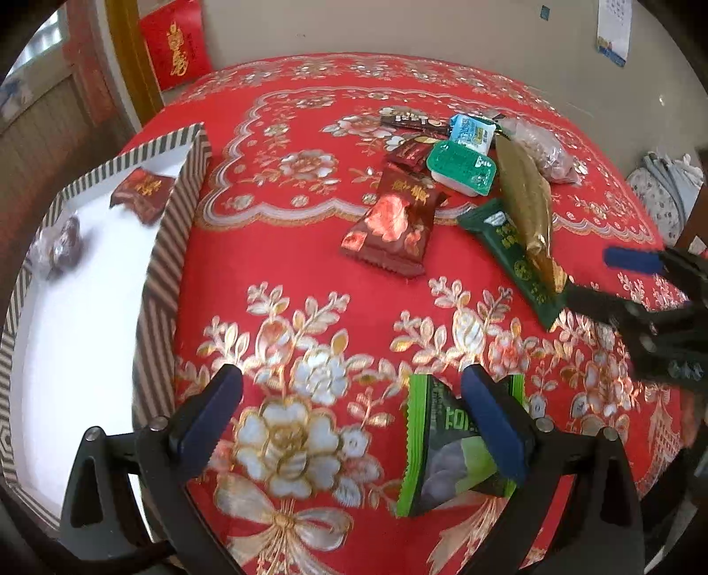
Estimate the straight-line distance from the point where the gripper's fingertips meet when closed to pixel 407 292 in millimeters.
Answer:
50

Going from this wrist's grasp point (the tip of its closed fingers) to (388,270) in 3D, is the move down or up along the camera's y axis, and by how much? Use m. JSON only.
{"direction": "up", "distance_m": 0.047}

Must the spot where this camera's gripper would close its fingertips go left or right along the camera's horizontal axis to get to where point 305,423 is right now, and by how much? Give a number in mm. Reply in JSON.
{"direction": "left", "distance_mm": 21}

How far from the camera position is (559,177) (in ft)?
0.588

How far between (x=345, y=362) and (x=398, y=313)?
0.126ft

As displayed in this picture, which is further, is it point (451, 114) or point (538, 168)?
point (451, 114)

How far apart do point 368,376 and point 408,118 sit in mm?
256

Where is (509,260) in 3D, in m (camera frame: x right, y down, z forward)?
(0.100, -0.020, 0.150)

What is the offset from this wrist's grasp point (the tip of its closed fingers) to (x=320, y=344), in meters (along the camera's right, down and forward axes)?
(-0.015, -0.009, 0.003)

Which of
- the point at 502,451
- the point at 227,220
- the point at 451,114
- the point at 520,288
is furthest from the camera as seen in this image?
the point at 451,114

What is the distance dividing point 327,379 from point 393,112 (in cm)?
29.2

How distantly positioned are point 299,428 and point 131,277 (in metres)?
0.157

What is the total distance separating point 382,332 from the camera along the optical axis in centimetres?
13.7

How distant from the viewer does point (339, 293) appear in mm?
148

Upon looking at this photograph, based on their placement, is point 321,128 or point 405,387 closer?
point 405,387

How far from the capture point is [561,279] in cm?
14.7

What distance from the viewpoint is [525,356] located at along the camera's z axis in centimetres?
13.1

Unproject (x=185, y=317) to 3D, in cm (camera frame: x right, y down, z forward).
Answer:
(-9.7, 1.5, 13.8)

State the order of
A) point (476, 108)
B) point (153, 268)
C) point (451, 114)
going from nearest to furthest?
point (153, 268)
point (451, 114)
point (476, 108)

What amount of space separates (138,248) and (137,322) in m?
0.104

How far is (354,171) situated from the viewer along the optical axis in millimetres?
200

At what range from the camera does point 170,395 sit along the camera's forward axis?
11.1 cm

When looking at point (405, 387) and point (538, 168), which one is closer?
point (405, 387)

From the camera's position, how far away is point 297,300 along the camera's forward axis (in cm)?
14.5

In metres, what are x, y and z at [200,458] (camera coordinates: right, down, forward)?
(-0.048, 0.053, 0.065)

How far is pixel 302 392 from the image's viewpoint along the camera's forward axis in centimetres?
12.2

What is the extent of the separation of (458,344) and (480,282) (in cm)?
4.5
